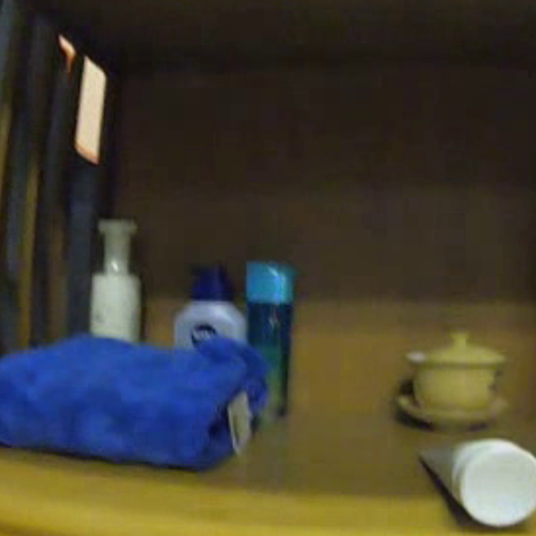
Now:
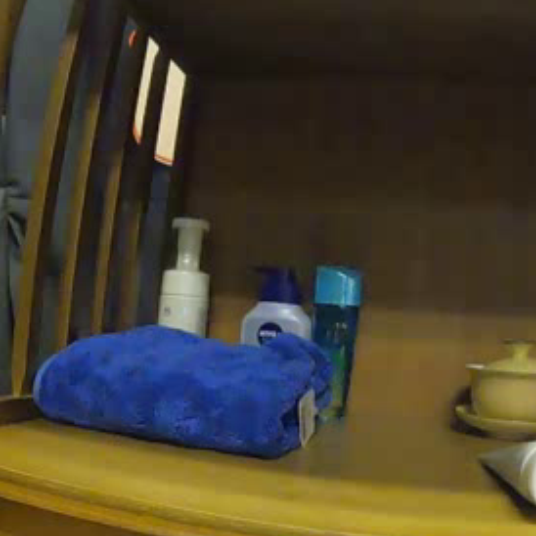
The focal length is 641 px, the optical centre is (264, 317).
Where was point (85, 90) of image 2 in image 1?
out of view
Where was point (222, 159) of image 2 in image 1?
[146, 156]
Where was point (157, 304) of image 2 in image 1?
[87, 311]
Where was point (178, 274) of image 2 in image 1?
[107, 279]
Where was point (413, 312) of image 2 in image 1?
[349, 303]
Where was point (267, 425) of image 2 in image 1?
[193, 437]
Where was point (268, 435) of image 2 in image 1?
[195, 447]
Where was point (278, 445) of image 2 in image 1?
[207, 456]
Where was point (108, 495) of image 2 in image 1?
[31, 525]
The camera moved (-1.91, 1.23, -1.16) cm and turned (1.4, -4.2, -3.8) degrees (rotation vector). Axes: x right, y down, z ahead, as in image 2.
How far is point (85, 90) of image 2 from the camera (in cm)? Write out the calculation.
In image 1: out of view, so can't triangulate
Estimated depth ≈ 43.8 cm
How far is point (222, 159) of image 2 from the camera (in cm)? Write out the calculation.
In image 1: (146, 156)
Lens distortion: too large to triangulate
Estimated depth ≈ 64.3 cm
